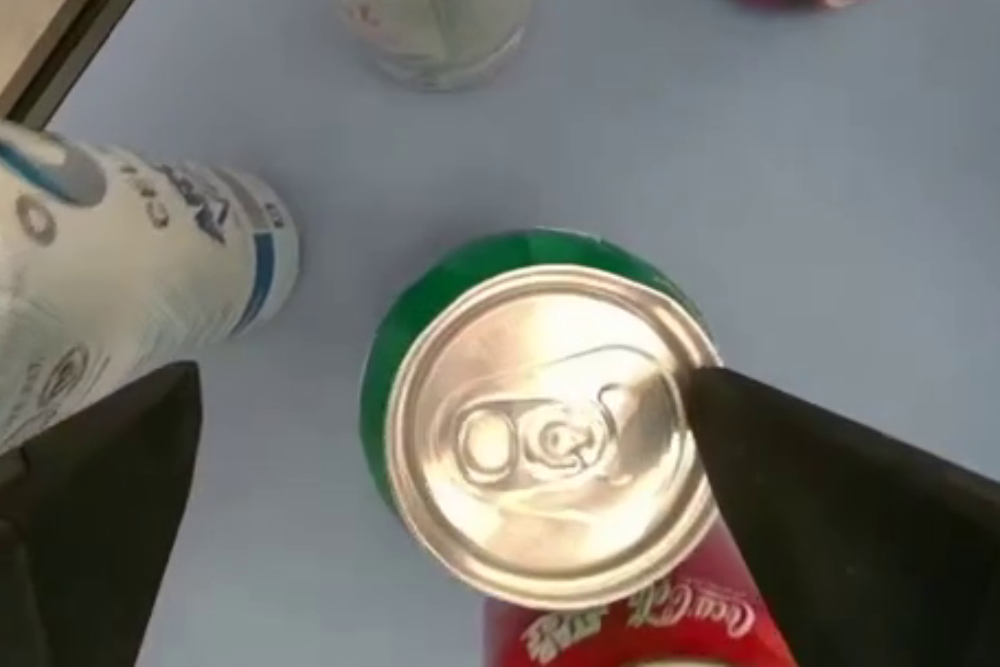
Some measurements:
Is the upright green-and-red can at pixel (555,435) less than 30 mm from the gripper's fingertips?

Yes.

